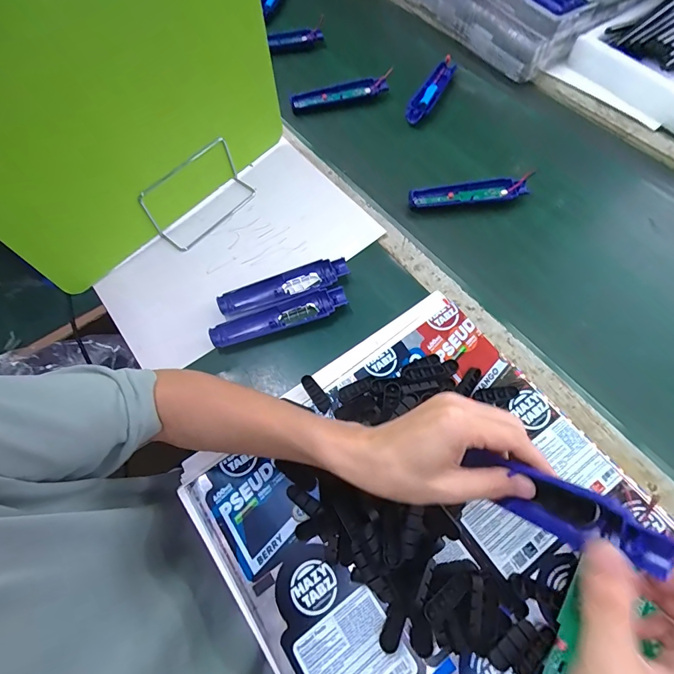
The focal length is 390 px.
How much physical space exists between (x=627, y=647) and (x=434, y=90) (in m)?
0.76

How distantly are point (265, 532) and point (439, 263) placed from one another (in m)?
0.40

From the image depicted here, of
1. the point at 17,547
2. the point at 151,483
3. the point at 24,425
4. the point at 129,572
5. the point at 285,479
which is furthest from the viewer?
the point at 151,483

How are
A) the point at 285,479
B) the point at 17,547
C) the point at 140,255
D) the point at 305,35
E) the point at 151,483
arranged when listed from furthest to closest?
the point at 305,35 → the point at 140,255 → the point at 151,483 → the point at 285,479 → the point at 17,547

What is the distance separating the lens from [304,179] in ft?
1.92

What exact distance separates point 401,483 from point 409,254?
1.145 ft

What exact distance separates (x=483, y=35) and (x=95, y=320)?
3.328 feet

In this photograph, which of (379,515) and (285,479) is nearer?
(379,515)

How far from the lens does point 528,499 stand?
267 millimetres

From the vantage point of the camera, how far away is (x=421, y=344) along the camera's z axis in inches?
18.32

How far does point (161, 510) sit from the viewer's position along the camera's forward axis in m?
0.44

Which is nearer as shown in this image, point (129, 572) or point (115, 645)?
point (115, 645)

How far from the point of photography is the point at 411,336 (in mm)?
472

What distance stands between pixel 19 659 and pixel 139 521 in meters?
0.17

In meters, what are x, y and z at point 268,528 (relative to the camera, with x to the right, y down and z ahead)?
(-0.068, 0.191, 0.387)

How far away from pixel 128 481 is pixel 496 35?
0.90 metres

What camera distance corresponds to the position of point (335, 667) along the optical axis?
0.34 m

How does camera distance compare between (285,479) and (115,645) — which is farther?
(285,479)

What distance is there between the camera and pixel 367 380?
1.461 feet

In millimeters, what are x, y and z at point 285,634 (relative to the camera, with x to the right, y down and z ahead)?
(-46, 267, 347)

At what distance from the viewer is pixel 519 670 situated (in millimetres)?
331

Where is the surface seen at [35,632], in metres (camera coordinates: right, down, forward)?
(-0.179, 0.175, 0.230)

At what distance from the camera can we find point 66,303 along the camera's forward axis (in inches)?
60.49
